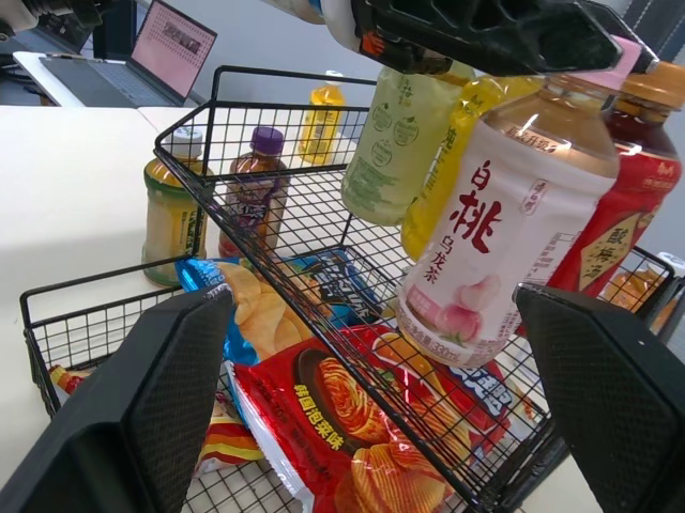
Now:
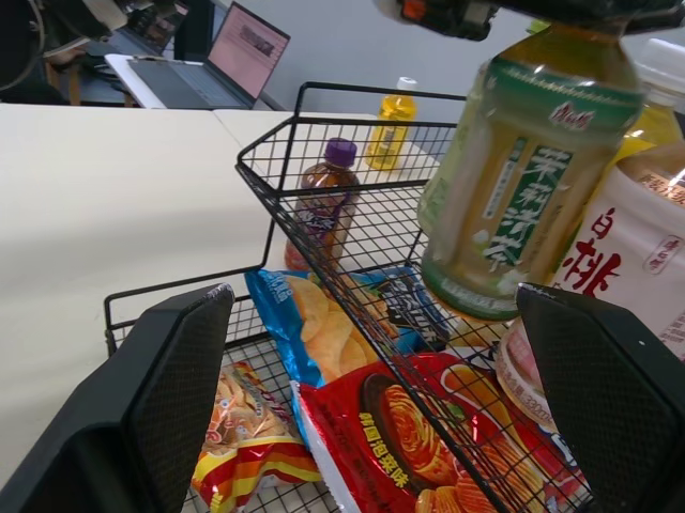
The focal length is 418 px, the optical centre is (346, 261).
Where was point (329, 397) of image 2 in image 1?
[263, 373]
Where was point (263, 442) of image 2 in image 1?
hidden
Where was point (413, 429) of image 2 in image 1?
[348, 396]
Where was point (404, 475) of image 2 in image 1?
[339, 437]
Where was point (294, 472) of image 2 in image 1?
[236, 453]
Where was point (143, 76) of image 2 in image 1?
[59, 75]
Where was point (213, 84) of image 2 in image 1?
[138, 83]
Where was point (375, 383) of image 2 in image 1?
[309, 357]
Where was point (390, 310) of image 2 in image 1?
[322, 289]
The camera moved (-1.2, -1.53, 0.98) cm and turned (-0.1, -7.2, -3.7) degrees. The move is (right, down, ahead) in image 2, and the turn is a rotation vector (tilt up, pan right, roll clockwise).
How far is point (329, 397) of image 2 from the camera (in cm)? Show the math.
Same point in image 1: (263, 373)
Lens distortion: small
Corrected for the turn = (263, 373) rotated by (0.1, 7.2, 3.7) degrees = (310, 366)
Parallax in y = 366 - 397 = -31 px
Pixels from centre = 366 - 261 = 105 px
Depth = (focal length × move down - pixels from centre × move ahead) / parallax = (418 × (-1.53) - 105 × 0.98) / (-31) = (-639.54 - 102.9) / (-31) = -742.44 / (-31) = 23.9 cm
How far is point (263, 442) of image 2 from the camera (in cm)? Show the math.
Same point in image 1: hidden, so can't triangulate
Estimated depth ≈ 24.3 cm
